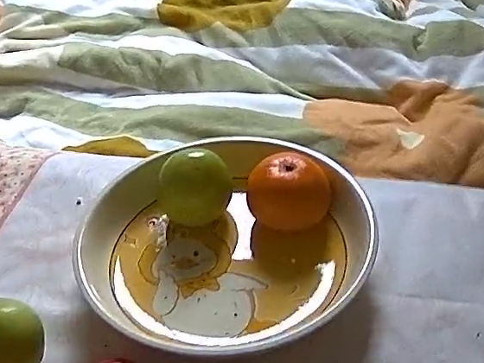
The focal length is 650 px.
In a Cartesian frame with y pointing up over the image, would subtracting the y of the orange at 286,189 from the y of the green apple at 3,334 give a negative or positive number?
Negative.
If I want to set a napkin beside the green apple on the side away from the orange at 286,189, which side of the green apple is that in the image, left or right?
Left.
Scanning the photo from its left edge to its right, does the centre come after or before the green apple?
After.
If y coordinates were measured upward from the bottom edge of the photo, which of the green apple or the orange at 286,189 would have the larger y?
The orange.
